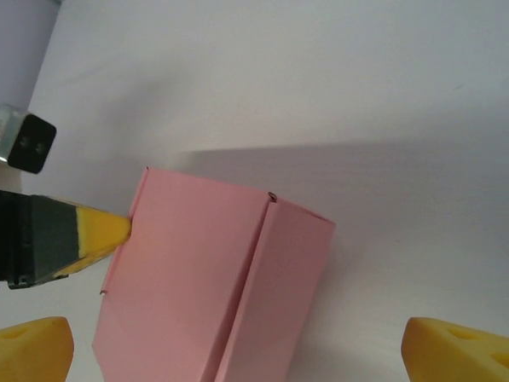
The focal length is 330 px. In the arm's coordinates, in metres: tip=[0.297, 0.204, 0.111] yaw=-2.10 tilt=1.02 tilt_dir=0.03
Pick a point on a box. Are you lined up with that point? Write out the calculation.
Box: at (194, 298)
Where the gripper would land if lowered straight down: (367, 327)
Gap right in the image ≈ -0.051 m
Gap up in the image ≈ 0.013 m
Image right, in the arm's axes = (cos(yaw), sin(yaw)) = (cos(-2.10), sin(-2.10)) = (-0.505, -0.863)
Image up, in the arm's axes = (-sin(yaw), cos(yaw)) = (0.863, -0.505)
Move = gap right * image right + gap up * image up = -0.051 * (-0.505, -0.863) + 0.013 * (0.863, -0.505) = (0.037, 0.037) m
Goal = tip + move = (0.297, 0.204) + (0.037, 0.037) = (0.334, 0.241) m
Length of the move = sqrt(0.037^2 + 0.037^2) = 0.052 m
Lined up (within 0.02 m)? 0.052 >= 0.02, so no
